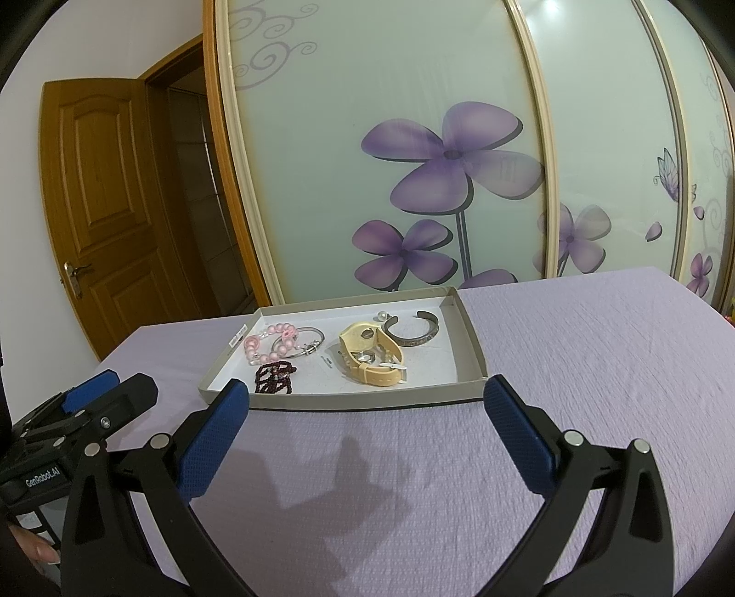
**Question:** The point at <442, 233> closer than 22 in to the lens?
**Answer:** nope

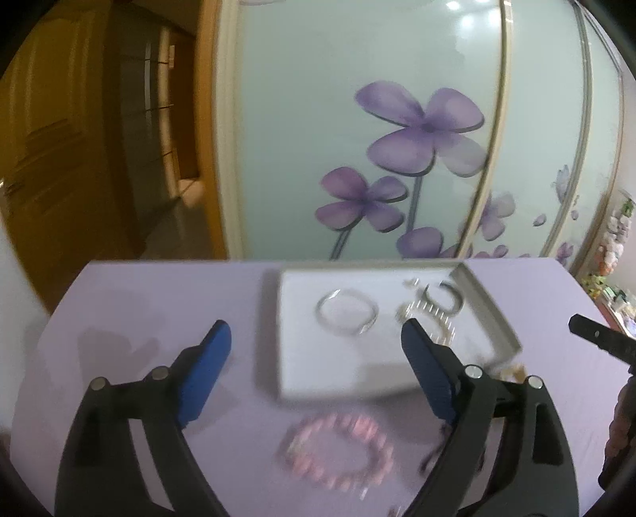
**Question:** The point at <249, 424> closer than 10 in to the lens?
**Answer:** yep

